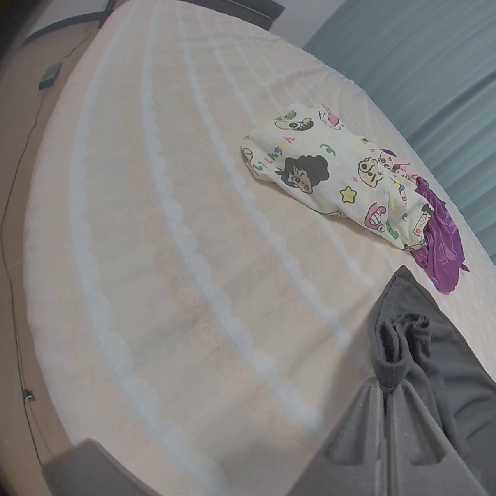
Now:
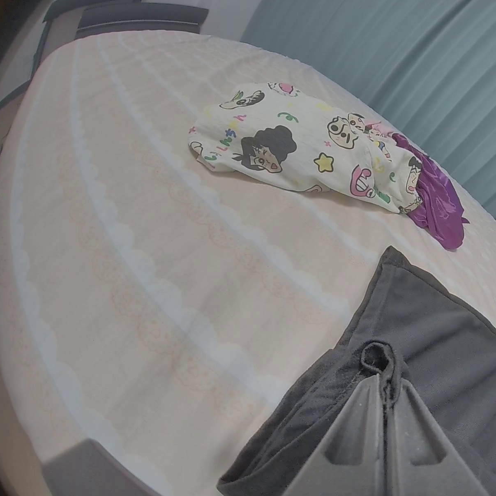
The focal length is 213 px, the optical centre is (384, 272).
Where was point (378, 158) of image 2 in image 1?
[395, 199]
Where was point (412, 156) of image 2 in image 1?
[426, 203]
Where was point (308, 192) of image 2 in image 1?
[329, 215]
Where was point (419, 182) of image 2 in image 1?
[428, 226]
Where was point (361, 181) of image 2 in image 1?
[375, 216]
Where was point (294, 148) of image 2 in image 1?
[326, 177]
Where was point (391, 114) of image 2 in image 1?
[426, 152]
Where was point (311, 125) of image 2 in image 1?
[345, 160]
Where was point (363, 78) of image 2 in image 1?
[407, 112]
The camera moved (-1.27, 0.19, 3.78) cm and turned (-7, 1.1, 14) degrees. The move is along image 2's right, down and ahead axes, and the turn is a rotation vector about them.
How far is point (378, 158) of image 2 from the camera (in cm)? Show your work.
Same point in image 1: (395, 199)
Lens distortion: too large to triangulate
Depth by eye ≈ 25.6 cm
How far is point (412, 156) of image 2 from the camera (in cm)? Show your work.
Same point in image 1: (426, 203)
Lens distortion: too large to triangulate
Depth by eye ≈ 29.7 cm
